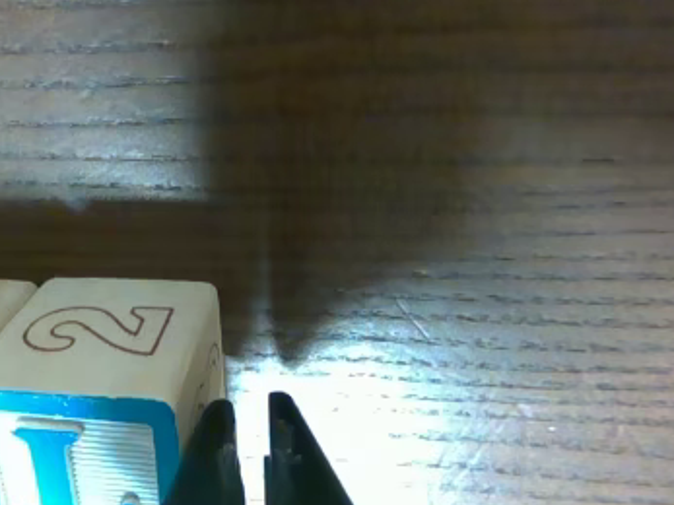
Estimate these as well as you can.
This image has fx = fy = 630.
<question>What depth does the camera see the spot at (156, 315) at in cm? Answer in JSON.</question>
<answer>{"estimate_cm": 9.1}</answer>
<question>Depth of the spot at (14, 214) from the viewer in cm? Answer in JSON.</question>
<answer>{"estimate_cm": 9.5}</answer>
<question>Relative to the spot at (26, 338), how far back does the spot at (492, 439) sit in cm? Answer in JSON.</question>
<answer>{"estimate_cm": 2.9}</answer>
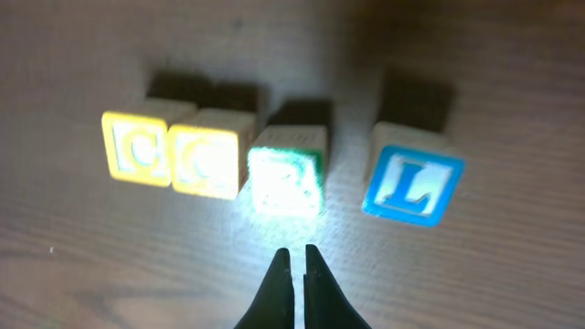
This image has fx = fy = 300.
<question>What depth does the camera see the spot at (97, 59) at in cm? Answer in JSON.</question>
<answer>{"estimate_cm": 14.4}</answer>
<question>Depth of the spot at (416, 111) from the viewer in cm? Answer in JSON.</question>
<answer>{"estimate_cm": 13.0}</answer>
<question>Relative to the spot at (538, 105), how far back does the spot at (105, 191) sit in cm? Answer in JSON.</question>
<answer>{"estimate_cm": 5.4}</answer>
